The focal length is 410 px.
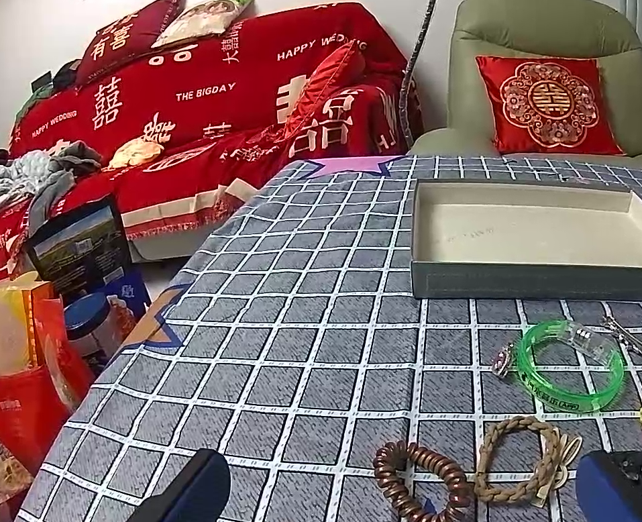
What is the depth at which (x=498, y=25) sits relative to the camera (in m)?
1.216

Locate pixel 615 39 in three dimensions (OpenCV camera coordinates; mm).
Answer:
(998, -888, 1083)

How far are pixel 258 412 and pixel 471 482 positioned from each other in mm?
143

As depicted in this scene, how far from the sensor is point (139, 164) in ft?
5.402

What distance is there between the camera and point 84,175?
5.504 feet

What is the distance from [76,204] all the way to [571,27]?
6.496ft

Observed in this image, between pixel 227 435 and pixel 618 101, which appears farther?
pixel 618 101

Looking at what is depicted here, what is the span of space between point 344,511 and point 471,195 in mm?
408

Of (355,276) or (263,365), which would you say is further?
(355,276)

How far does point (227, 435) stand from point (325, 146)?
3.151ft

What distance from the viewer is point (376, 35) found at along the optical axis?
62.29 inches

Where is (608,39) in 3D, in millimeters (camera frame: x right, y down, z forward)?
(965, -878, 1091)

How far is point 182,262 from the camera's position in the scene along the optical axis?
4.910 feet

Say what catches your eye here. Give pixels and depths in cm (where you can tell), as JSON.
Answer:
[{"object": "tabletop", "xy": [276, 358], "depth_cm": 30.3}, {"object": "braided tan bracelet", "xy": [521, 462]}, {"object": "green bangle", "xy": [570, 363]}, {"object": "tray", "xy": [557, 276], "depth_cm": 29.2}, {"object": "brown coil band", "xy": [421, 489]}, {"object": "silver hair clip", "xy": [630, 339], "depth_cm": 24.5}]

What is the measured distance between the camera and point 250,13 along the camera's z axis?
70.86 inches

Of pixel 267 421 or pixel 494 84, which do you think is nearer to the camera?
pixel 267 421

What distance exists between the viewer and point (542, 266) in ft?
0.956

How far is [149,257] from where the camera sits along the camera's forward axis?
1496mm
